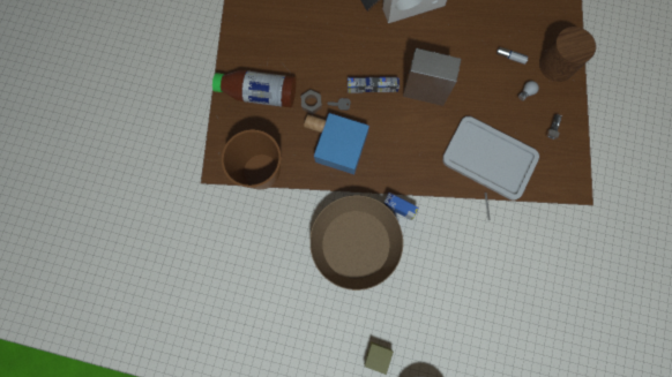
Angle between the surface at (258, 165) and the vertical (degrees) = 90
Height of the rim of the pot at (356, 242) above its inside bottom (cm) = 5
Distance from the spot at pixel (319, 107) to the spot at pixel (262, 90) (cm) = 10
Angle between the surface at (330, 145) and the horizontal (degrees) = 0
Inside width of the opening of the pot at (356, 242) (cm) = 13
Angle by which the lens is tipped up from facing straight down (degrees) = 10
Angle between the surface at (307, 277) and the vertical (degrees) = 90
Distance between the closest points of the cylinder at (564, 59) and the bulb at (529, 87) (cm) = 3
